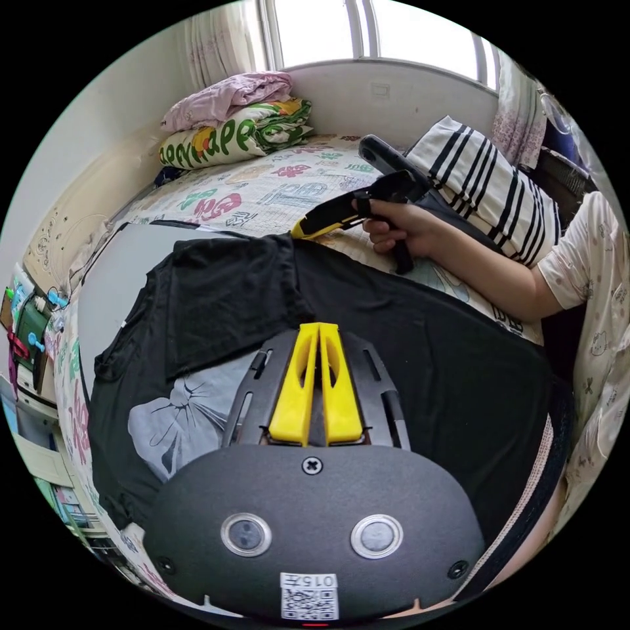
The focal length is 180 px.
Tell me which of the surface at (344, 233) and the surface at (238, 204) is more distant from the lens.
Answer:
surface at (238, 204)
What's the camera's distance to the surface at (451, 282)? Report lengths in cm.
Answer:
31.5
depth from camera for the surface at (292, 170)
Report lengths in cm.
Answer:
67.5
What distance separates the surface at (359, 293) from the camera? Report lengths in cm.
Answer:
29.9
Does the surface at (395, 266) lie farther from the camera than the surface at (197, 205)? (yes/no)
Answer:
No
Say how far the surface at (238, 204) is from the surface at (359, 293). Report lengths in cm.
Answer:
56.0
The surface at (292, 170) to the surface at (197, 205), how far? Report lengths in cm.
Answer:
45.7
